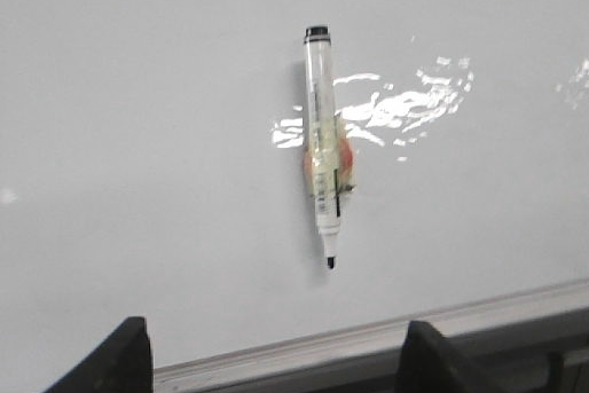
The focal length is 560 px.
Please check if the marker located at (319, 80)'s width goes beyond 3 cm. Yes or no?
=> no
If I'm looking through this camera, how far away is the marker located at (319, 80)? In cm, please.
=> approximately 32 cm
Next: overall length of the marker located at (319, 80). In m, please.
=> approximately 0.14 m
